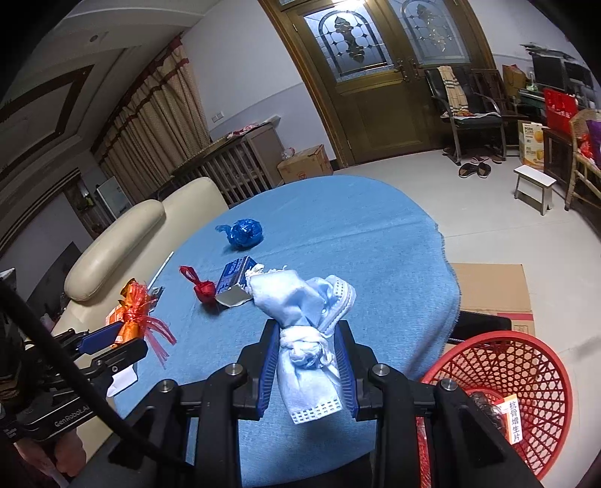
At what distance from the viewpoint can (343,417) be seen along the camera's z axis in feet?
0.63

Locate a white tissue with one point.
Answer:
(259, 268)

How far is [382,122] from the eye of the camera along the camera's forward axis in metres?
2.10

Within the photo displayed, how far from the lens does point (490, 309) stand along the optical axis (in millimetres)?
353

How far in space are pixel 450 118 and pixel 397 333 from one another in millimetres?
2090

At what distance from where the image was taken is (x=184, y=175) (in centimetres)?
226.8

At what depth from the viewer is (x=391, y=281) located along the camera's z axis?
297 mm

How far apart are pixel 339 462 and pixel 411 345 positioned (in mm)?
153

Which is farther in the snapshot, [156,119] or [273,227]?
[156,119]

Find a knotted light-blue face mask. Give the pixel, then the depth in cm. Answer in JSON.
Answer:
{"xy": [304, 338], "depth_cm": 10.9}

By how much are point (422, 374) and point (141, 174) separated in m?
4.39

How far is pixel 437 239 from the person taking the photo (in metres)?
0.34

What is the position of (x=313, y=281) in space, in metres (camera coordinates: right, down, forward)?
(0.005, 0.009, 0.125)

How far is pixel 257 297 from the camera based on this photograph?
0.12m

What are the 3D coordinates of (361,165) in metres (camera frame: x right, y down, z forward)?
(0.667, -1.150, 2.451)

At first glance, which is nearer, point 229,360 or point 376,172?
point 229,360

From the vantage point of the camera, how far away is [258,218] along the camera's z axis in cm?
67.5

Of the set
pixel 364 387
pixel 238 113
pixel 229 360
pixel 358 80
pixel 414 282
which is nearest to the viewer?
pixel 364 387

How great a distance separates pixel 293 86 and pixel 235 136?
90.3 cm

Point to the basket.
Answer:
[507,375]
